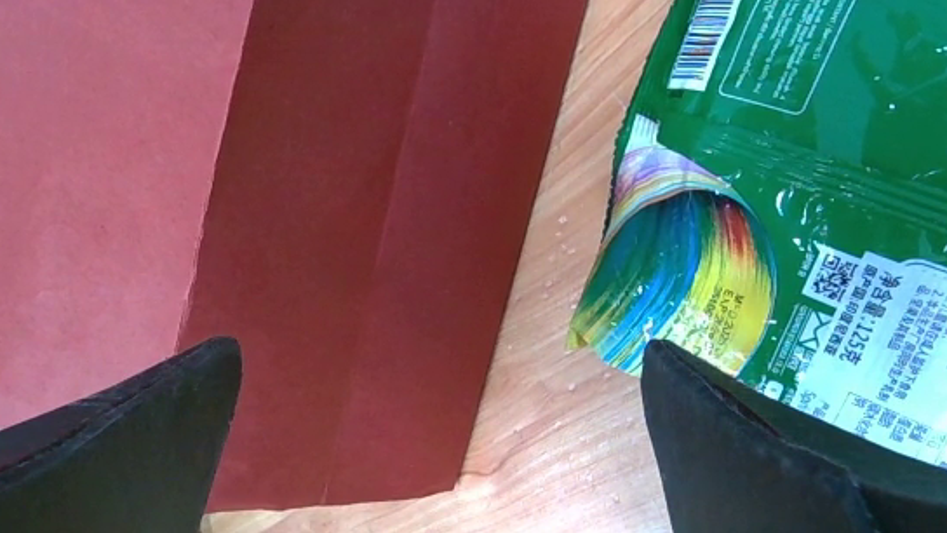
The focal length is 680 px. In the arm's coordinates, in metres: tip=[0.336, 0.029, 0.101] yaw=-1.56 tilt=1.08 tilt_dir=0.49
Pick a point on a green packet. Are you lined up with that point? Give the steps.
Green packet: at (817, 227)
Where the gripper would land if lowered straight down: (579, 342)
Offset right in the picture ≈ 0.064 m
Offset up in the picture ≈ 0.029 m
Picture right, in the arm's axes = (cos(yaw), sin(yaw)) = (cos(-1.56), sin(-1.56)) = (0.011, -1.000)
Picture up, in the arm's axes = (-sin(yaw), cos(yaw)) = (1.000, 0.011)
Move = offset right * picture right + offset up * picture up = 0.064 * (0.011, -1.000) + 0.029 * (1.000, 0.011) = (0.030, -0.064) m
New position = tip + move = (0.336, 0.029) + (0.030, -0.064) = (0.366, -0.035) m
Length of the move = sqrt(0.030^2 + (-0.064)^2) = 0.071 m
Lined up (within 0.02 m)? 0.071 >= 0.02, so no
